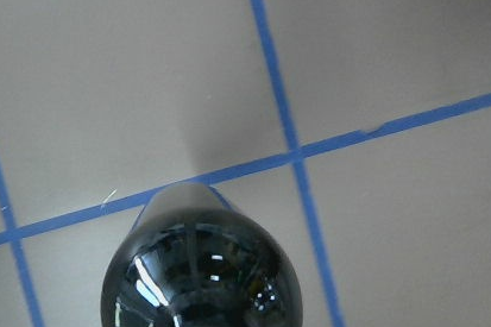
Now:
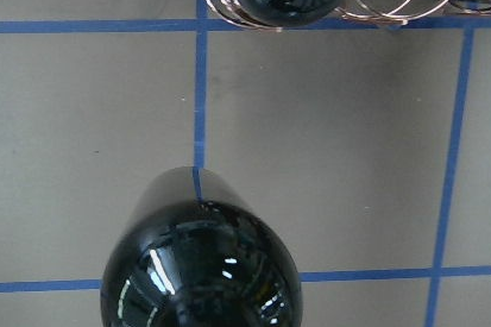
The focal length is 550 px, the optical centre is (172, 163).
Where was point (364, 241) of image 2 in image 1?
out of view
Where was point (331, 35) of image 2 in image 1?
out of view
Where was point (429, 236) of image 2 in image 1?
out of view
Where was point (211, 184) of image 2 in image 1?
moved
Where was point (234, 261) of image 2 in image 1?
moved
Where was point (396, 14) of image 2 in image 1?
out of view
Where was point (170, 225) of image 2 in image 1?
moved
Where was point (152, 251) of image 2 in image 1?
moved
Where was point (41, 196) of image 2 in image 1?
[467, 301]
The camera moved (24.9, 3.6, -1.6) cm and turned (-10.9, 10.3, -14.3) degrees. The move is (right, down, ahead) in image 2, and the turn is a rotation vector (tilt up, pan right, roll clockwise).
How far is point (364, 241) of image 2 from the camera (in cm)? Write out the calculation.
In image 1: out of view, so can't triangulate
Depth by eye ≈ 53.2 cm
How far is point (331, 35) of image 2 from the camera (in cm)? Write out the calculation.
In image 1: out of view, so can't triangulate
Depth by eye ≈ 47.9 cm
